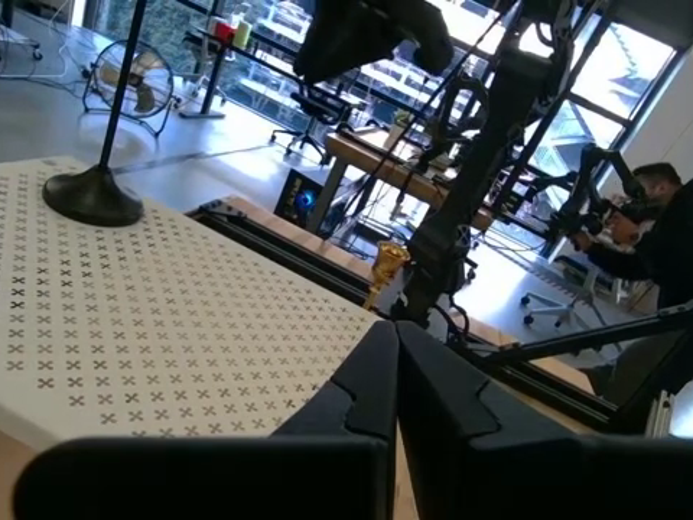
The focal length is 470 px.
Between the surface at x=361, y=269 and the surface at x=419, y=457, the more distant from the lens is the surface at x=361, y=269.
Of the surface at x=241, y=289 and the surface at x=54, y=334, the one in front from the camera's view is the surface at x=54, y=334.
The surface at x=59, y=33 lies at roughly 4.695 m from the camera.
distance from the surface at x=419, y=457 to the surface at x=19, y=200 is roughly 0.360 m
